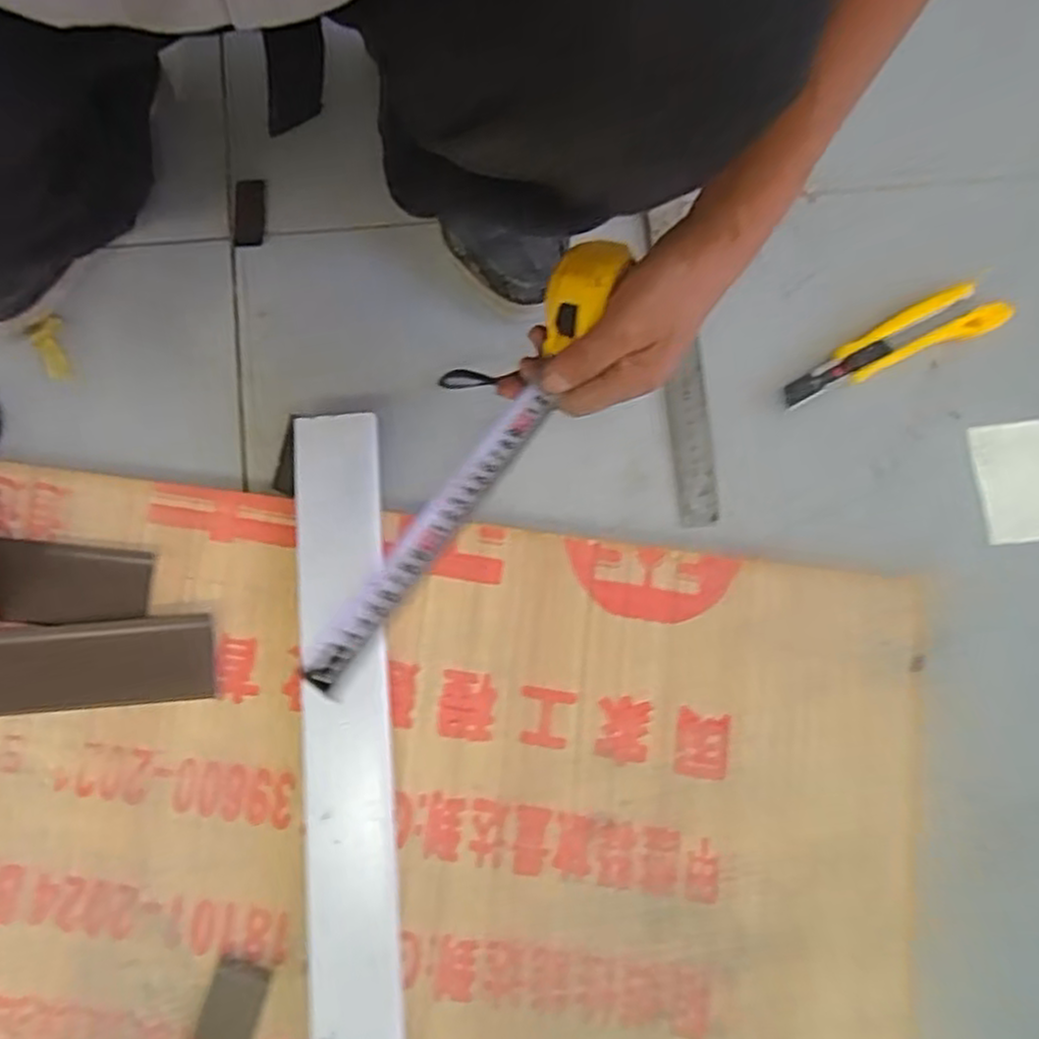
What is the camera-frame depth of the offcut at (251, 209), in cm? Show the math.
Edges: (249, 179), (249, 248)
Physical size across the line of sight ≈ 5.4 cm
Size in pixels = 248 − 179 = 69 px
Focal length ≈ 760 px
Distance from the camera = focal length × physical size ÷ size in pixels = 760 × 5.4 ÷ 69 = 59.5 cm
